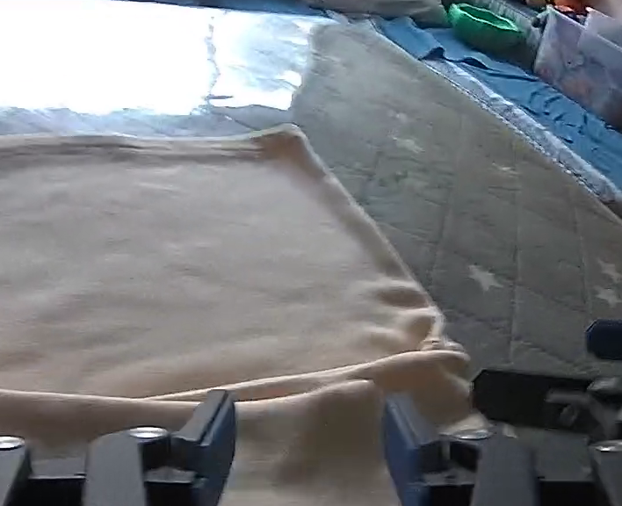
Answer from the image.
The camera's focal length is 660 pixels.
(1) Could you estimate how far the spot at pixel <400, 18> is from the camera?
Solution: 221.9 cm.
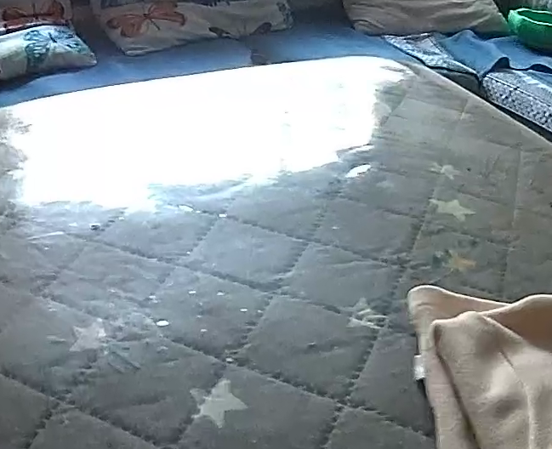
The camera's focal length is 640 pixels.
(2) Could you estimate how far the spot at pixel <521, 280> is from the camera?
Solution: 34.2 cm.
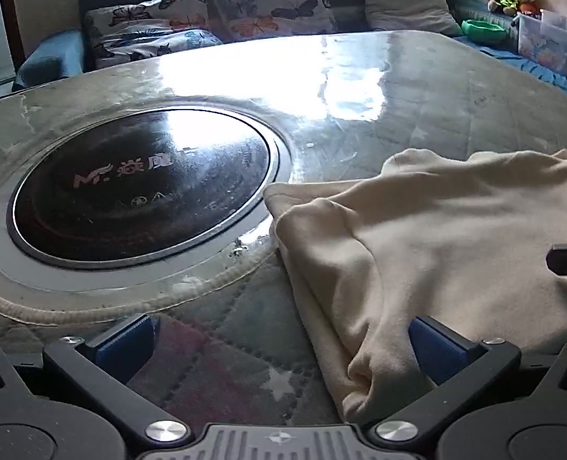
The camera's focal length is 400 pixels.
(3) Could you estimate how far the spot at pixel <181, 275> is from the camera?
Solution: 22.4 cm.
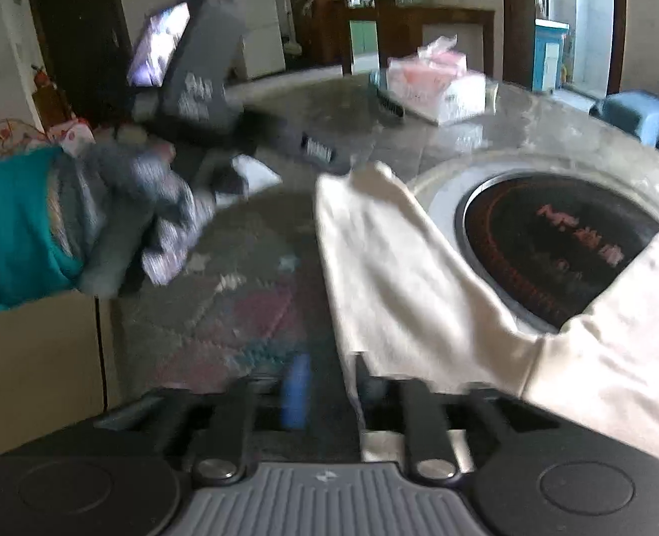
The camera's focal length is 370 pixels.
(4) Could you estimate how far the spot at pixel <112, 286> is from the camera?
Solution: 19.3 cm.
